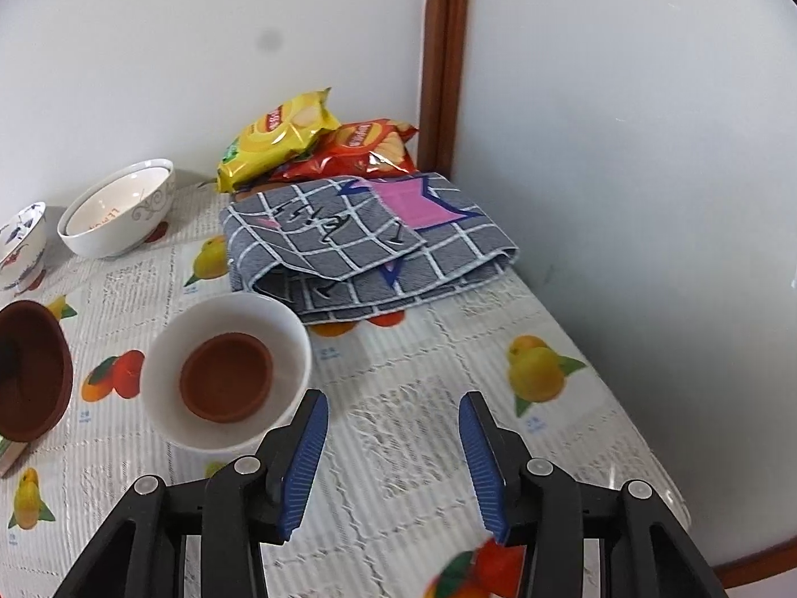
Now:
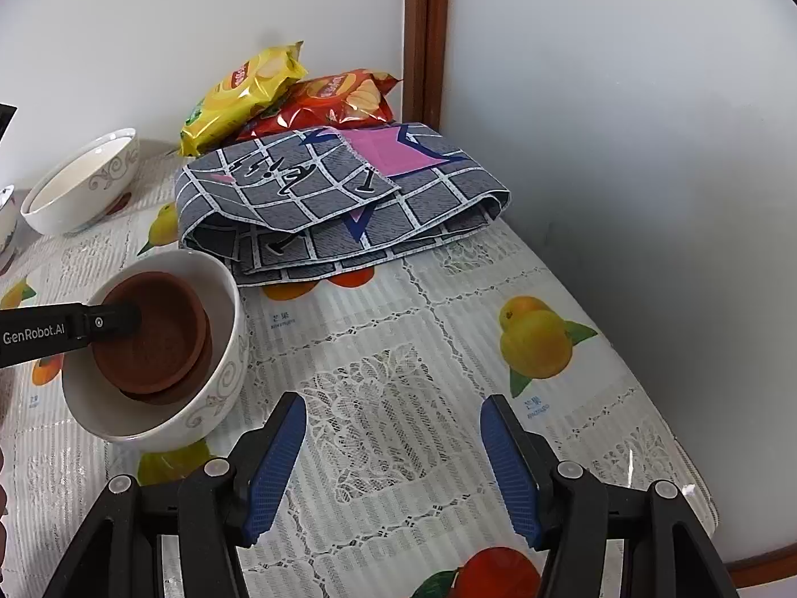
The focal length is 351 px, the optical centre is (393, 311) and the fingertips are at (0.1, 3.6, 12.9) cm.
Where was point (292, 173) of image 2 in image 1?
[330, 222]
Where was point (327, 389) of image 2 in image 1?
[372, 411]
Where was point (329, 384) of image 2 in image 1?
[373, 407]
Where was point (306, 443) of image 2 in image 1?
[357, 452]
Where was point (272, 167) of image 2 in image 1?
[313, 216]
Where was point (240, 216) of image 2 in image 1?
[296, 265]
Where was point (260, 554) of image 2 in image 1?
[319, 542]
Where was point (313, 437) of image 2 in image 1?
[362, 448]
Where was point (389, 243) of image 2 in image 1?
[418, 290]
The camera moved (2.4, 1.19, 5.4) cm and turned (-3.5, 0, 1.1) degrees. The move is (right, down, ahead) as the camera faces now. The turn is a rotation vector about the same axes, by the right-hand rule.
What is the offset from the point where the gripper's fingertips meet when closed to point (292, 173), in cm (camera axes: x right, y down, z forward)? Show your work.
In image 1: (330, 222)
Lens distortion: too large to triangulate
Estimated depth: about 28.4 cm
Right of the camera: about -9.0 cm
Down from the camera: about -12.2 cm
Offset = (right, down, depth) - fingertips = (-9.0, -12.2, 28.4) - (0.1, 3.6, 12.9) = (-9.1, -15.8, 15.5) cm
Would the fingertips close on that exact spot? no
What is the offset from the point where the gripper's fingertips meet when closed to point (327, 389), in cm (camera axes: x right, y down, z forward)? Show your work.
In image 1: (372, 411)
Lens distortion: small
With the camera's turn undone = (372, 411) rotated by (3.5, 0, -1.1) degrees = (374, 389)
Disparity in x = 374 - 327 = 47 px
Pixels from centre = 374 - 393 = -19 px
Depth = (focal length * move right - pixels from centre * move ahead) / disparity = (351 * 2.4 - (-19) * 5.4) / 47 = (842.4 - (-102.6)) / 47 = 945 / 47 = 20.1 cm
Right of the camera: about -3.9 cm
Down from the camera: about 4.6 cm
Offset = (right, down, depth) - fingertips = (-3.9, 4.6, 20.1) - (0.1, 3.6, 12.9) = (-4.0, 1.0, 7.2) cm
Would the fingertips close on that exact spot? no
